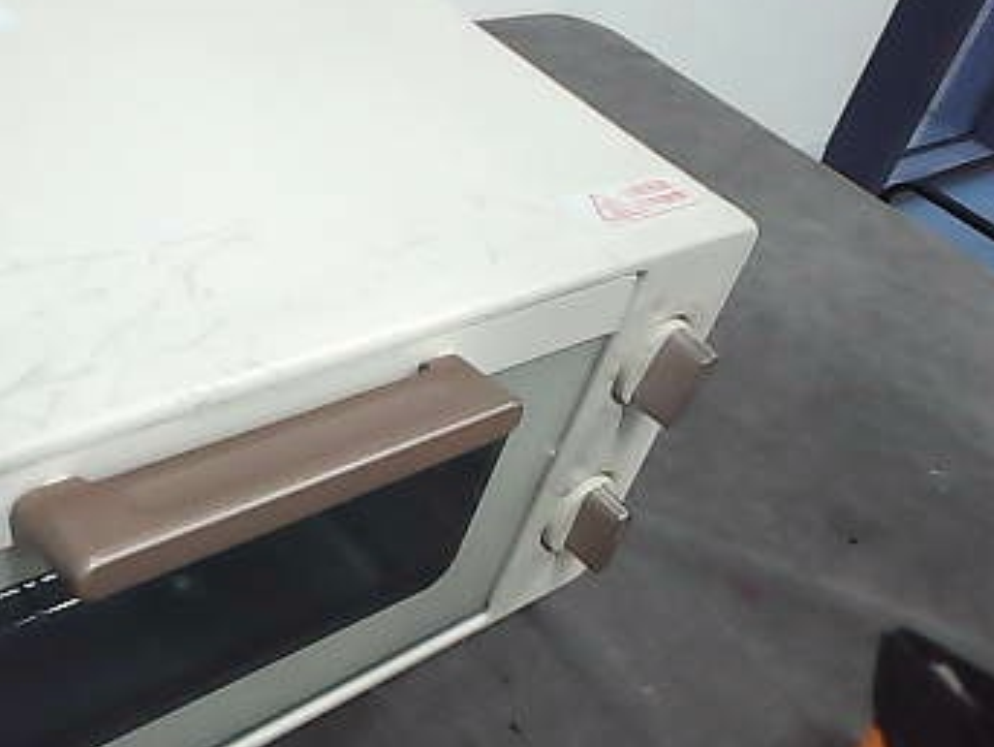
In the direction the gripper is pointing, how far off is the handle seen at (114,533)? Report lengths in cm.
14.3 centimeters
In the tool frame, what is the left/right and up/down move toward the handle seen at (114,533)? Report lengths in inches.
2.3 inches left / 2.4 inches down
